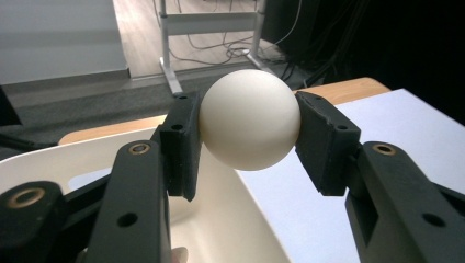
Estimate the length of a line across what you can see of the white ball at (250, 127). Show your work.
True size ≈ 4.6 cm
Opposite edges: (250, 70), (250, 170)
Apparent size = 170 - 70 = 100 px
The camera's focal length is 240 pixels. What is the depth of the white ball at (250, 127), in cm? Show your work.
Depth = focal length × true size / apparent size = 240 × 4.6 / 100 = 11.0 cm
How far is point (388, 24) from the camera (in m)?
1.335
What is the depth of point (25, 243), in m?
0.047
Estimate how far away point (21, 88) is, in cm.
156.4
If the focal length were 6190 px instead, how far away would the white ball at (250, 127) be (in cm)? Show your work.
Depth = focal length × true size / apparent size = 6190 × 4.6 / 100 = 284.7 cm
